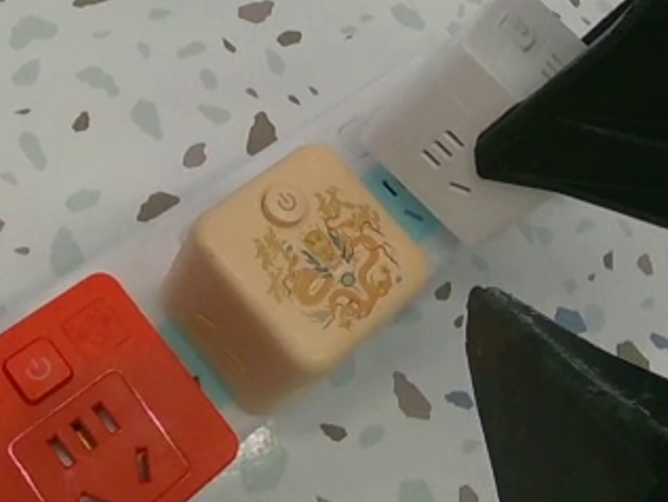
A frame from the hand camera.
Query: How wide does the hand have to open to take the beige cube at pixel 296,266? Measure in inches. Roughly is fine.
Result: 3 in
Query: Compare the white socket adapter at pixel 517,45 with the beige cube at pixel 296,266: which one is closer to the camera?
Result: The beige cube
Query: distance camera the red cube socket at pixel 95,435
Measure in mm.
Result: 192 mm
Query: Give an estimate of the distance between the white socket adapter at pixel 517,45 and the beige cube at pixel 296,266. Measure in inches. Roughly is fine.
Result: 4 in
